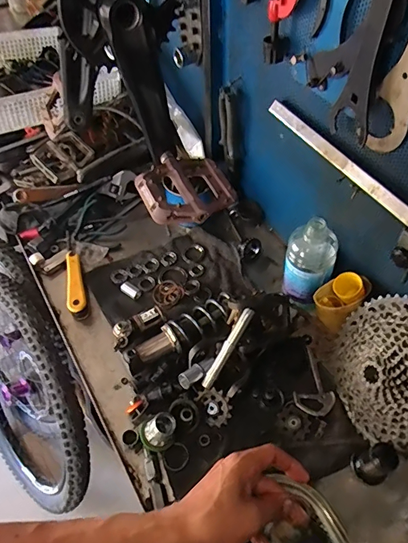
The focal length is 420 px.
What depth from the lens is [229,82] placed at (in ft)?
2.347

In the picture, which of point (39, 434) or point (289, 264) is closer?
point (289, 264)

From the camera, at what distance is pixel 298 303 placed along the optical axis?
0.691 metres

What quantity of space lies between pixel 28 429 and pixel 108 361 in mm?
891

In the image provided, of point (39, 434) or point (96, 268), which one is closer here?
point (96, 268)

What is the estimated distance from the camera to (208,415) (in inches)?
23.25

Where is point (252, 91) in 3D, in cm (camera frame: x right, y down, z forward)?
(7.7, -28.5, 67.3)

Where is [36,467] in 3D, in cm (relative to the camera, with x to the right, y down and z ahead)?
(-51.1, 59.8, 129.8)

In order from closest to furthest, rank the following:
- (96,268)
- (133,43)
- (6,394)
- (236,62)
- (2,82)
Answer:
(133,43) < (236,62) < (96,268) < (2,82) < (6,394)

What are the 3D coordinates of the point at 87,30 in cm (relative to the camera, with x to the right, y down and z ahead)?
(-11.7, -24.2, 42.6)

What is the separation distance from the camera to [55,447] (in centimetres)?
133.0

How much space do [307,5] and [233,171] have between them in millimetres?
330

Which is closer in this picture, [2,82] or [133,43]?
[133,43]

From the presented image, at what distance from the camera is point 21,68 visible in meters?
0.975

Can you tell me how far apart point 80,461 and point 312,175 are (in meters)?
0.805

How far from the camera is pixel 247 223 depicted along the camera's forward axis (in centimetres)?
81.8

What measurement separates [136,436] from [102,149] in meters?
0.582

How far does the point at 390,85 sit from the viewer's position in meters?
0.456

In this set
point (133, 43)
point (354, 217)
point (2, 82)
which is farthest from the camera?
point (2, 82)

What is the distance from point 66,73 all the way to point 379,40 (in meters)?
0.323

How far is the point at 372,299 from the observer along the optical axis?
580 millimetres

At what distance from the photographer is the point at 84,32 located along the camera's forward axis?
42.7 centimetres

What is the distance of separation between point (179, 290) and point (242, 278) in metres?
0.113
